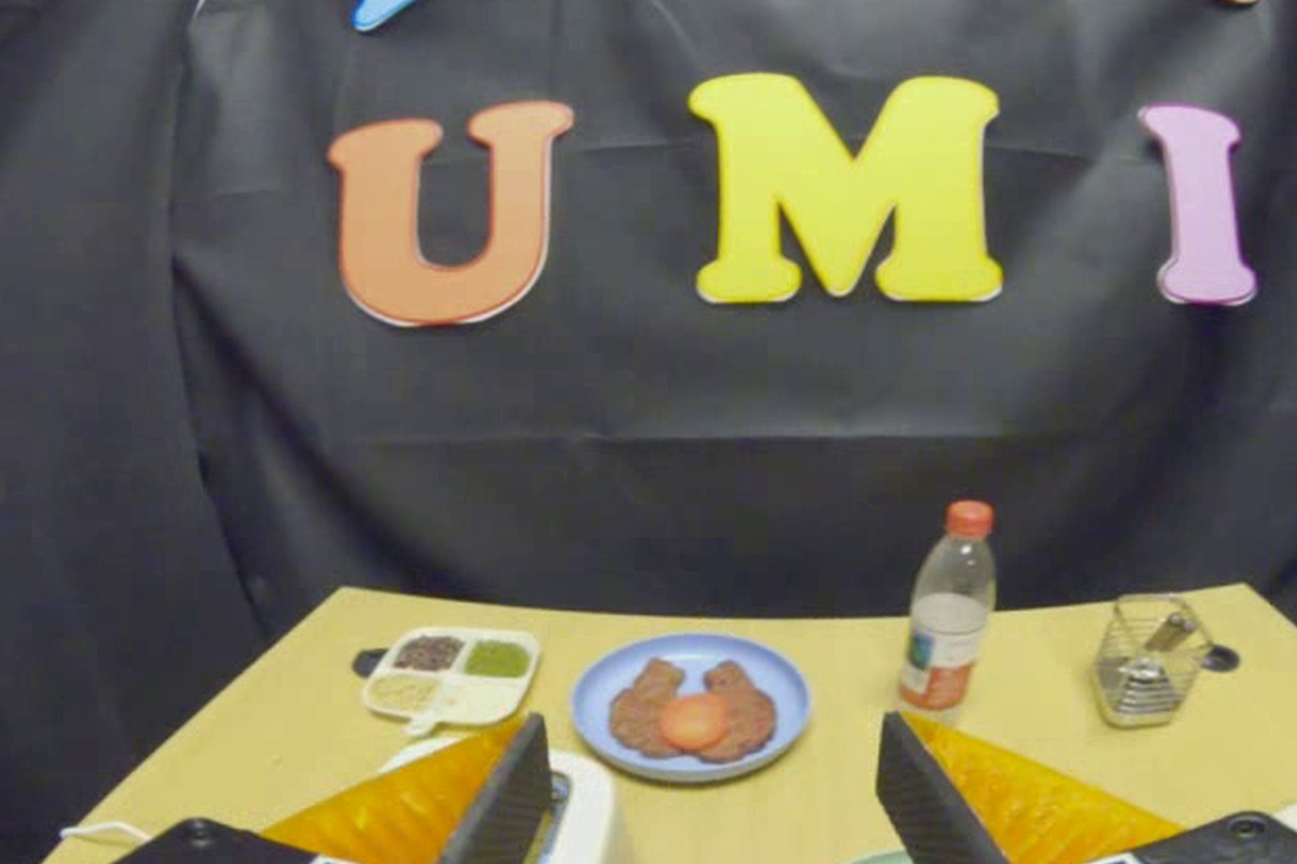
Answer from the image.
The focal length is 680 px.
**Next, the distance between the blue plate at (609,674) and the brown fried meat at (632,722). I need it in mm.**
80

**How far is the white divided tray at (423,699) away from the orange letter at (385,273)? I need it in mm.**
580

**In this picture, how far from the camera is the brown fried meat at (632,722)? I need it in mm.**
518

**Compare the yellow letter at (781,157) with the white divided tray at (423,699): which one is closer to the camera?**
white divided tray

